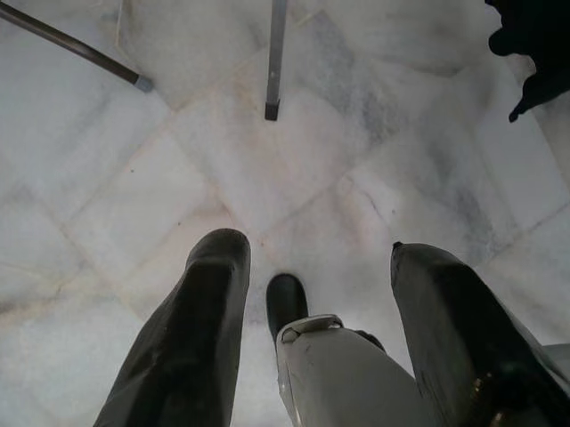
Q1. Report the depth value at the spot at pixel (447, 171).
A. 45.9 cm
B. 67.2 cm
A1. B. 67.2 cm

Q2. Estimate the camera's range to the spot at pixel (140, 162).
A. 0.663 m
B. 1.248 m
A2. A. 0.663 m

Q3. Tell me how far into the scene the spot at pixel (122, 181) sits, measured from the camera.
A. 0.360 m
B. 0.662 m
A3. B. 0.662 m

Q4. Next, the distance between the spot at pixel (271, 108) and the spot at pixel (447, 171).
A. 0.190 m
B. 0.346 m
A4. B. 0.346 m

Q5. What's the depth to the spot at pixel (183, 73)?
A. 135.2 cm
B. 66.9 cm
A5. B. 66.9 cm

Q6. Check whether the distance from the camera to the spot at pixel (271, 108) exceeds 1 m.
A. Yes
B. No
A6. B. No

